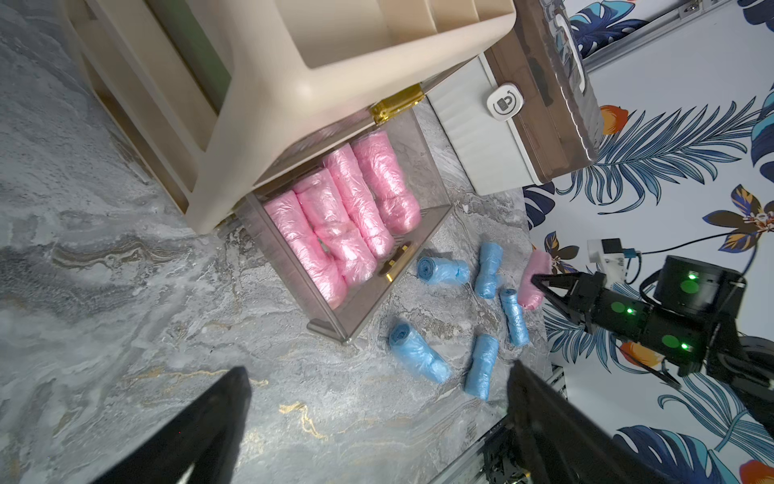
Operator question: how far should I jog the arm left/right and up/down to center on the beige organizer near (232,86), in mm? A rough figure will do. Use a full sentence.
Lining the jaws up with the beige organizer near (232,86) requires a translation of 47 millimetres to the left and 87 millimetres up.

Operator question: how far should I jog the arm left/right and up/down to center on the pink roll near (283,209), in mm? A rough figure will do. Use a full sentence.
Lining the jaws up with the pink roll near (283,209) requires a translation of 79 millimetres to the left and 3 millimetres up.

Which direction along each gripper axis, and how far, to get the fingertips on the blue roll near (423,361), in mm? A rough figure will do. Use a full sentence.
Go 60 millimetres to the right, 240 millimetres down and 198 millimetres forward.

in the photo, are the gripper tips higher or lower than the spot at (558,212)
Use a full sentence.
In the photo, the gripper tips appear lower than the spot at (558,212).

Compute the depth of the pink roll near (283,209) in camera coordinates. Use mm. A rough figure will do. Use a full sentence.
From the lens, the pink roll near (283,209) is about 219 millimetres away.

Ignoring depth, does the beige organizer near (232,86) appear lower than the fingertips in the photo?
No.

